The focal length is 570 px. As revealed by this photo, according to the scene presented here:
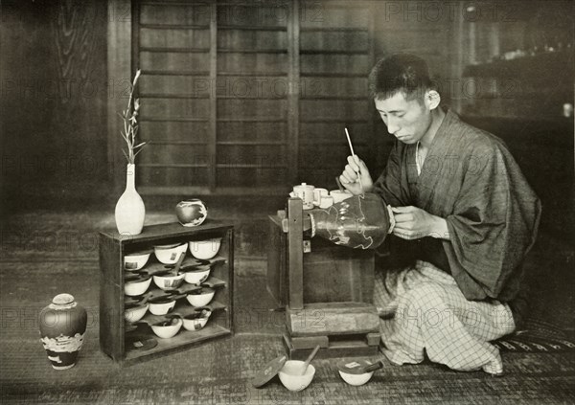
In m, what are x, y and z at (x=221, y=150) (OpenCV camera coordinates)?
(-0.61, -0.48, 5.27)

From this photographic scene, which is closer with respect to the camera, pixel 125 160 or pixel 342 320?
pixel 342 320

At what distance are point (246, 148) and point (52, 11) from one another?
208 centimetres

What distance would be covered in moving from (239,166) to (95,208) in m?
1.37

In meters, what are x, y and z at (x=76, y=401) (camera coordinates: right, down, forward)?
(-0.96, 0.91, 2.60)

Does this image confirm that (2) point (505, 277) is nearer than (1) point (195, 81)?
Yes

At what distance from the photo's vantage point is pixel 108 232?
3.08 meters

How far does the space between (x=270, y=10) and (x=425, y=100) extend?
96.2 inches

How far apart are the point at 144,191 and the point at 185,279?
2.02 metres

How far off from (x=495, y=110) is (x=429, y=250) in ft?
6.82

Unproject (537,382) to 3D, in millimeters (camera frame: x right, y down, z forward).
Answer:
(1238, 893, 2834)

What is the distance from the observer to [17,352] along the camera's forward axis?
3.13 m

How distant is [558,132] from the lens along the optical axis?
438 cm

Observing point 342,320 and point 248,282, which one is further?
point 248,282

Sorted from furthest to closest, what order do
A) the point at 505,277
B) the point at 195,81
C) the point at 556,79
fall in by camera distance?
the point at 195,81
the point at 556,79
the point at 505,277

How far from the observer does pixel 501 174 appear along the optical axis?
3.06m

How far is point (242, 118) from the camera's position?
5250 mm

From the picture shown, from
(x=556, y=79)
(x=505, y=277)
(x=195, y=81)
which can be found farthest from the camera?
(x=195, y=81)

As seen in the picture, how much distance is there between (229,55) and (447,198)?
275 centimetres

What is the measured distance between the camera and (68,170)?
5.17m

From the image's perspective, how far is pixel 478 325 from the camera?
10.1 feet

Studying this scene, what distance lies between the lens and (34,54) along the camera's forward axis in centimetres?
501

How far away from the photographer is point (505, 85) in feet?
15.8
